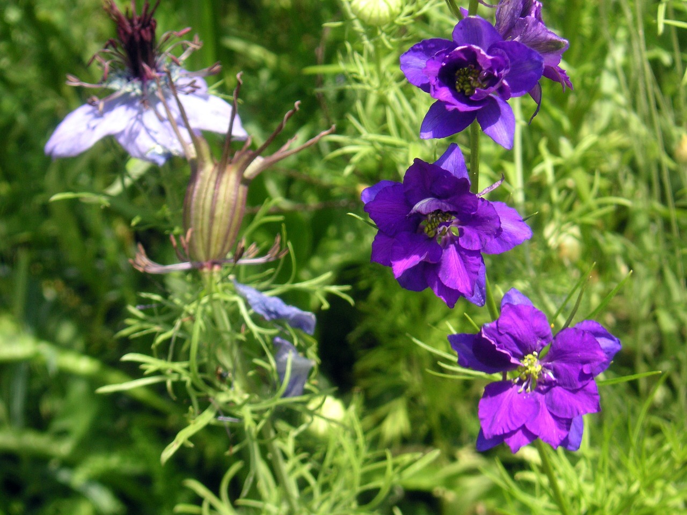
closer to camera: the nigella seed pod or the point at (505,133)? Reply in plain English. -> Depth-wise, of the nigella seed pod and the point at (505,133), the nearer is the point at (505,133).
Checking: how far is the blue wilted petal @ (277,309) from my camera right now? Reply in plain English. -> The blue wilted petal @ (277,309) is at a depth of 20.8 centimetres.
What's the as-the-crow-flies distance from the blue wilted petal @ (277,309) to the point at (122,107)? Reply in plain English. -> From the blue wilted petal @ (277,309) to the point at (122,107) it is 5.5 centimetres.
